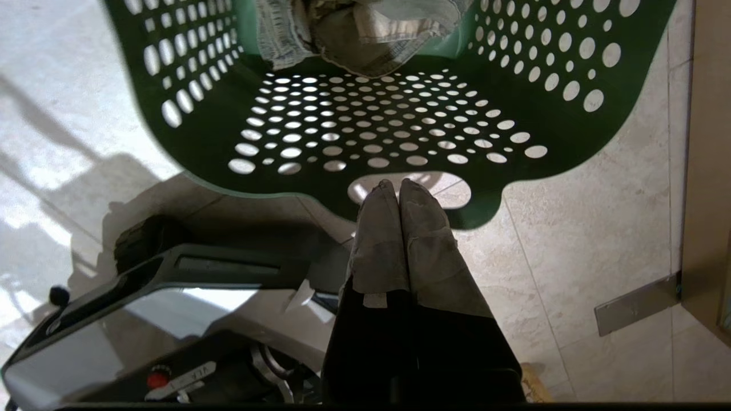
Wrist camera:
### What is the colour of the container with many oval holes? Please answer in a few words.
Dark green.

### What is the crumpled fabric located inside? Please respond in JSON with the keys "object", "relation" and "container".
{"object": "crumpled fabric", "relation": "in", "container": "perforated basket"}

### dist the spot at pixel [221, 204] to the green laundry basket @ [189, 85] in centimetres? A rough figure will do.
32 cm or so.

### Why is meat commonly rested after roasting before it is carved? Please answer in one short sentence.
Resting helps the meat retain more of its juices when it is cut.

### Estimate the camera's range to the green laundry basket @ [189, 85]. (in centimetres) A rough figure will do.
Depth: 34 cm.

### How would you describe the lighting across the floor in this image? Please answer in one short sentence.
The lighting is uneven, with bright patches and distinct shadows on the left side of the floor.

